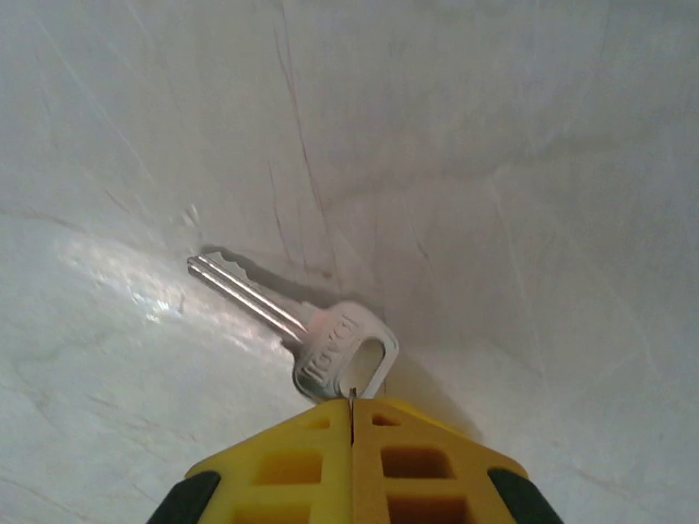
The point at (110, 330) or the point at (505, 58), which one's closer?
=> The point at (505, 58)
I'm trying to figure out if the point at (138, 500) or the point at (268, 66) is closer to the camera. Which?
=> The point at (268, 66)
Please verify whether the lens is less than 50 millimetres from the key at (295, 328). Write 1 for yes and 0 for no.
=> 0
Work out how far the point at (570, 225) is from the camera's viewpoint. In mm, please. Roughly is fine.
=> 98 millimetres
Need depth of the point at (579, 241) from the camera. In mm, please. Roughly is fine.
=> 100 millimetres
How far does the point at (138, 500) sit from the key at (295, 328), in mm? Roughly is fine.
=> 78 millimetres
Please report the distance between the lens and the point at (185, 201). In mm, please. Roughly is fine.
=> 98 millimetres
